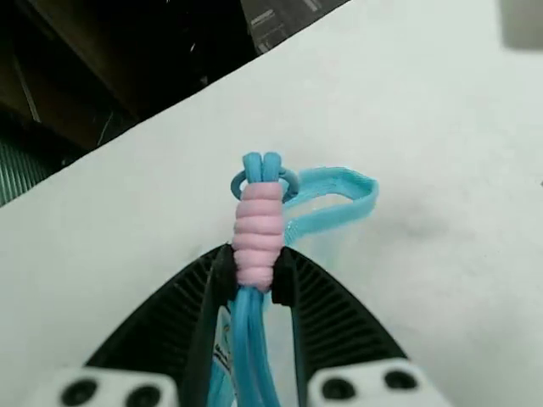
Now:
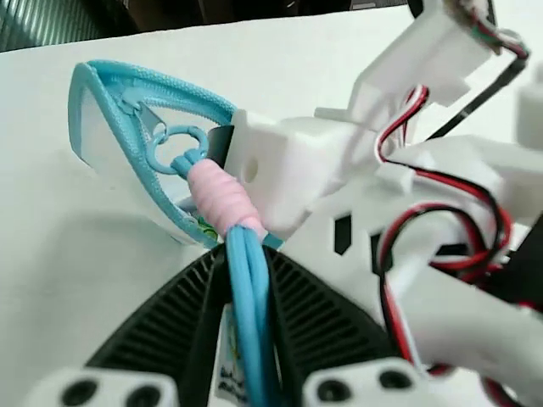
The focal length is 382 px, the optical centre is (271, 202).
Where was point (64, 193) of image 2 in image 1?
[42, 378]
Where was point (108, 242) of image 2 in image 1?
out of view
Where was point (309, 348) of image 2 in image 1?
on the gripper
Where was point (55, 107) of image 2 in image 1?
[5, 288]
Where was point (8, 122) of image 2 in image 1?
out of view
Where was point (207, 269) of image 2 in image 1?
on the gripper
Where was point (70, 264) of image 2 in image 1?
out of view
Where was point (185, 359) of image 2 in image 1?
on the gripper
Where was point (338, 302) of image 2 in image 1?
on the gripper
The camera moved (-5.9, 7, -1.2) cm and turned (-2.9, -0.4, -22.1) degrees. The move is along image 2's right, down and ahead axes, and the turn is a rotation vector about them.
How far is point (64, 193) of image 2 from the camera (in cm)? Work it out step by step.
Same point in image 1: (42, 378)
Lens distortion: small
Corrected for the turn = (42, 378) rotated by (2.9, 0.4, 22.1) degrees = (4, 259)
Disparity in y = 259 - 193 = 66 px
Pixels from centre = 259 - 202 = 57 px
Depth = (focal length · move down - pixels from centre · move ahead) / disparity = (382 · 7 - 57 · (-1.2)) / 66 = (2674 - (-68.4)) / 66 = 2742.4 / 66 = 41.6 cm
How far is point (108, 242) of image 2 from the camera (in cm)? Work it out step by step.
Same point in image 1: out of view, so can't triangulate
Depth by eye ≈ 38.7 cm
